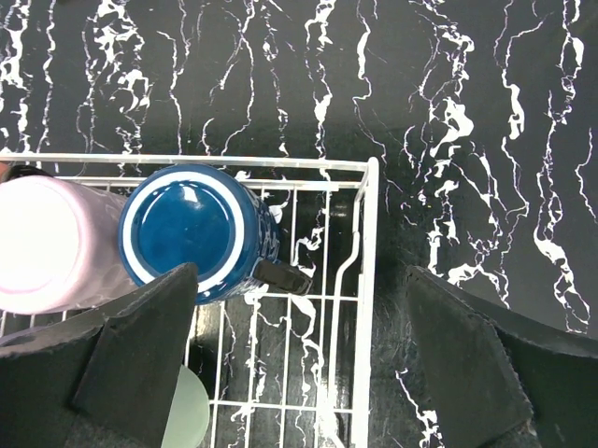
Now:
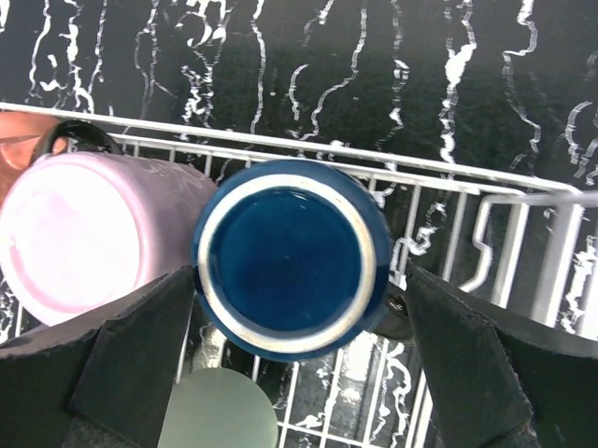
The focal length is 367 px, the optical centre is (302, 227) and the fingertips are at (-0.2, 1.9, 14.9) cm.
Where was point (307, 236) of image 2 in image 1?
[199, 212]
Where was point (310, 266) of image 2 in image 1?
[203, 233]
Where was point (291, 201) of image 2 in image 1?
[187, 190]
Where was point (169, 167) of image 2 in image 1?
[105, 192]
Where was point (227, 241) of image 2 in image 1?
[144, 224]
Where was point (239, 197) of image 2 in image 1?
[150, 190]
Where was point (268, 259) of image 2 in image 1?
[174, 232]
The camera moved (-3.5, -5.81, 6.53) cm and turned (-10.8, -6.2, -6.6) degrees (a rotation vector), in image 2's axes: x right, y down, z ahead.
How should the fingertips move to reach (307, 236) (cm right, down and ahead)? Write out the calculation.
Same point in image 1: (199, 212)
Lens distortion: small
Corrected for the turn = (199, 212) rotated by (10.8, 6.2, 6.6) degrees = (245, 133)
Shift in y = 133 - 236 = -103 px
Pixels from centre = 133 - 227 = -94 px
Depth = (focal length * move down - pixels from centre * move ahead) / shift = (367 * (-5.81) - (-94) * 6.53) / (-103) = (-2132.27 - (-613.82)) / (-103) = -1518.45 / (-103) = 14.7 cm
Right of the camera = (x - centre x) * depth / focal length = (307 - 302) * 14.7 / 367 = 0.2 cm
Down from the camera = (y - centre y) * depth / focal length = (236 - 227) * 14.7 / 367 = 0.4 cm
From the fingertips = (right, down, depth) - fingertips = (0.2, 0.4, 14.7) - (-0.2, 1.9, 14.9) = (0.4, -1.5, -0.2) cm
Would closing now pinch that exact spot? maybe
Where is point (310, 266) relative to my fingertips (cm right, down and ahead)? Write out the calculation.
Same point in image 1: (203, 233)
Lens distortion: small
Corrected for the turn = (203, 233) rotated by (10.8, 6.2, 6.6) degrees = (247, 155)
Shift in y = 155 - 266 = -111 px
Pixels from centre = 155 - 227 = -72 px
Depth = (focal length * move down - pixels from centre * move ahead) / shift = (367 * (-5.81) - (-72) * 6.53) / (-111) = (-2132.27 - (-470.16)) / (-111) = -1662.11 / (-111) = 15.0 cm
Right of the camera = (x - centre x) * depth / focal length = (310 - 302) * 15.0 / 367 = 0.3 cm
Down from the camera = (y - centre y) * depth / focal length = (266 - 227) * 15.0 / 367 = 1.6 cm
From the fingertips = (right, down, depth) - fingertips = (0.3, 1.6, 15.0) - (-0.2, 1.9, 14.9) = (0.5, -0.3, 0.1) cm
Would closing now pinch that exact spot? yes
